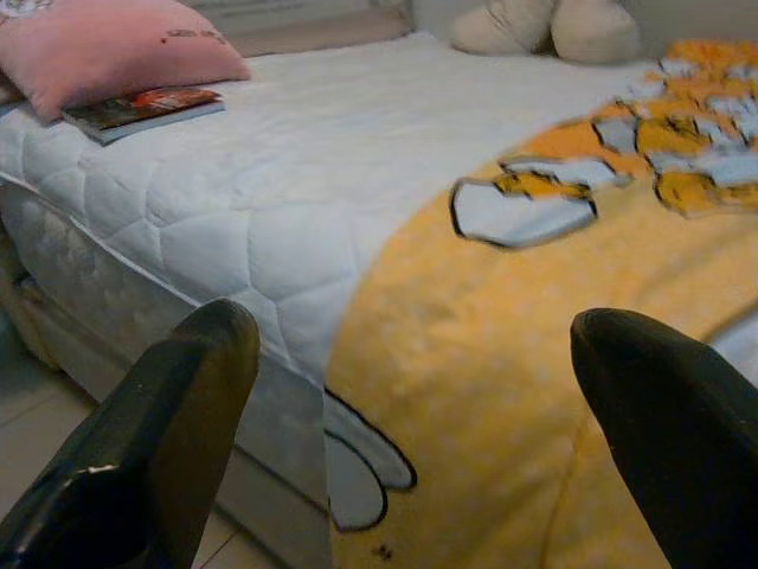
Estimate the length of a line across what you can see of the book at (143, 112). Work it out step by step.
True span: about 20.7 cm
Edge pixels: (80, 128), (219, 95)
Apparent span = sqrt((219 - 80)^2 + (128 - 95)^2) = 143 px
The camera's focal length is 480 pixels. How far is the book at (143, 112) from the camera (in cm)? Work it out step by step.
Distance from the camera = focal length * true span / apparent span = 480 * 20.7 / 143 = 69.5 cm
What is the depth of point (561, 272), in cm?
34.7
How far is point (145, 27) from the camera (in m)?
0.803
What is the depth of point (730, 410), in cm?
6.2
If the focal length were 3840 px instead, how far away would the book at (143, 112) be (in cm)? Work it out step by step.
Distance from the camera = focal length * true span / apparent span = 3840 * 20.7 / 143 = 555.9 cm
